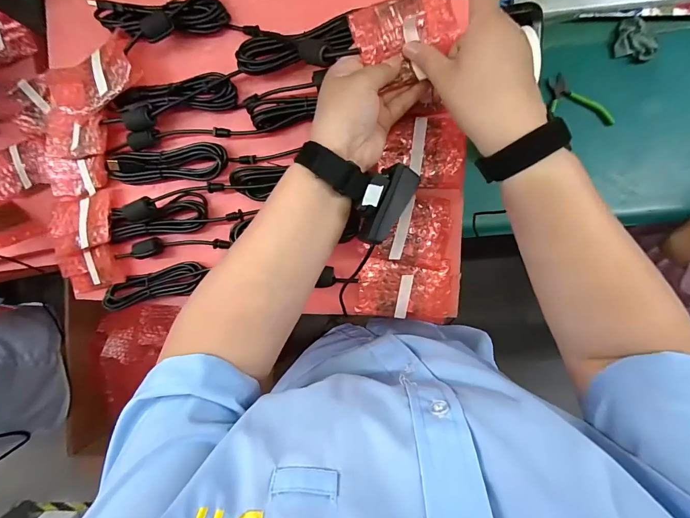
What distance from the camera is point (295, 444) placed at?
206 mm

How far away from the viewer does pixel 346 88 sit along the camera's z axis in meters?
0.276

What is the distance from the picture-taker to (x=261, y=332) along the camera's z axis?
0.955ft

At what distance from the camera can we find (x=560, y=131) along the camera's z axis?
0.912ft

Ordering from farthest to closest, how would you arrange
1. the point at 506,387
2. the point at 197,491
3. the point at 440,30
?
the point at 440,30 > the point at 506,387 > the point at 197,491

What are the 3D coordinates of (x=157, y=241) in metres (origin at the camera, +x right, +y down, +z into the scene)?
(-0.226, -0.022, 0.416)

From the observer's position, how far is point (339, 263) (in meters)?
0.395

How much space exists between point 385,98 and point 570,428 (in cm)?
29.0

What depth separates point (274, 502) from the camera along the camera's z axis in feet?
0.595

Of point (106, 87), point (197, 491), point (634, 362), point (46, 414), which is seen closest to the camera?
point (197, 491)

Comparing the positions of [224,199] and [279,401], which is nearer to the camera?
[279,401]

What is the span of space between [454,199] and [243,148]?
0.800ft

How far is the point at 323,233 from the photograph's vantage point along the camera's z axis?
296 millimetres

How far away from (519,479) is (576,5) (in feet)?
2.223

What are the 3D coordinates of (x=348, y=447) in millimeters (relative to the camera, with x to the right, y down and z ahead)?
(2, 107, 201)

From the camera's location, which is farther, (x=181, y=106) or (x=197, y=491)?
(x=181, y=106)

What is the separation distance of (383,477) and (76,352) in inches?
31.86

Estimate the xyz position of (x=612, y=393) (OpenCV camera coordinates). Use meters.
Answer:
(0.199, 0.100, 0.268)

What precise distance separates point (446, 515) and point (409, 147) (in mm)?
312

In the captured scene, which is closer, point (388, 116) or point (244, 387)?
point (244, 387)

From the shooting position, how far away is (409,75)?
31.8 cm

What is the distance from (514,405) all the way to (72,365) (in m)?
0.853

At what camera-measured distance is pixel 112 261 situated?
1.379 feet
